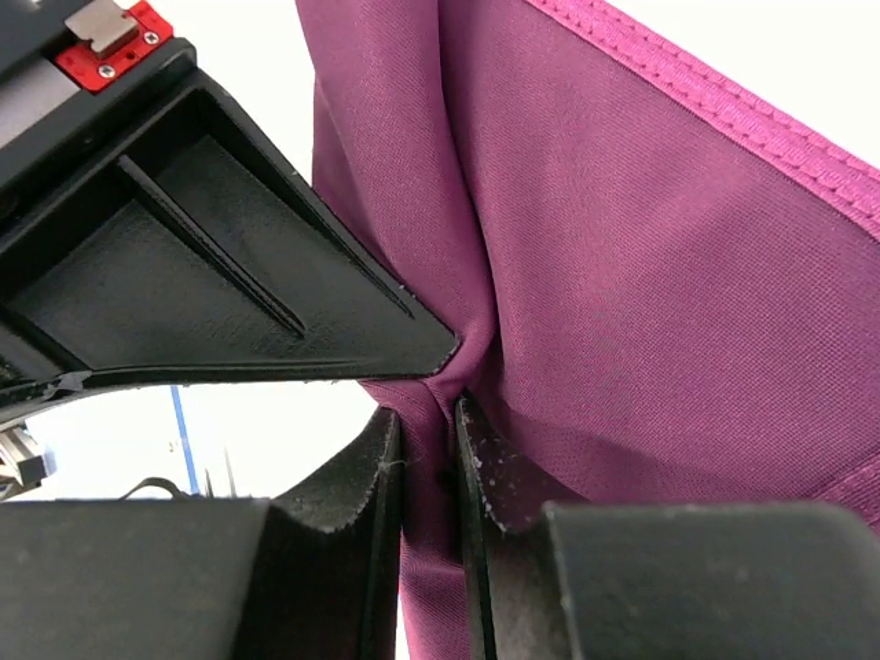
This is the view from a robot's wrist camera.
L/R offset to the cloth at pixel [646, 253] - right: 0.044 meters
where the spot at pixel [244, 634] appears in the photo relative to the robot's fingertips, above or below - below
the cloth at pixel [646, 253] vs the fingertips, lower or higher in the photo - higher
